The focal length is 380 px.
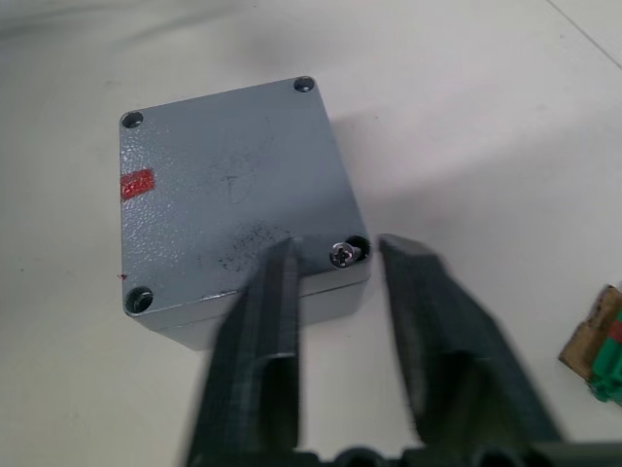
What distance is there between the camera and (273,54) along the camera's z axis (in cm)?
22.0

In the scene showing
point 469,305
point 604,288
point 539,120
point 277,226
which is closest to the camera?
point 469,305

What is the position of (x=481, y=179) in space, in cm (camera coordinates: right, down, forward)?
(7.9, -2.3, 17.4)

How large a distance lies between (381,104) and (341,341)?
13.4 centimetres

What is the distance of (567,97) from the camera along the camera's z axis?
0.20 m

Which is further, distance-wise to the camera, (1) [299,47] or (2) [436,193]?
(1) [299,47]

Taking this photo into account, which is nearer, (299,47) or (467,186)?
(467,186)

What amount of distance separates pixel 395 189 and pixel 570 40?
148 millimetres

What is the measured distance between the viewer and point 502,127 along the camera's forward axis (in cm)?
18.7

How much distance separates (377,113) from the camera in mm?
196

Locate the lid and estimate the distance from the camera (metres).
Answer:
(228,190), 0.118 metres

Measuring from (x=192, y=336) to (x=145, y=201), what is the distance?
0.05 metres

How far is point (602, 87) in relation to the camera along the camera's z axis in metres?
0.20

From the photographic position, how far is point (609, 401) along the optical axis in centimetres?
13.1

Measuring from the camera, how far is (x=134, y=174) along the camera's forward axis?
0.12 metres

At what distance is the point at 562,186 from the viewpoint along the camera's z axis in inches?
6.71

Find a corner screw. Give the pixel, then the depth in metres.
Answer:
(340,255), 0.103 metres

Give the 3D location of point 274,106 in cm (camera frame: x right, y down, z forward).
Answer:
(-1.2, -4.3, 13.2)

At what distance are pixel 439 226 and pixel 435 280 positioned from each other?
0.308 feet
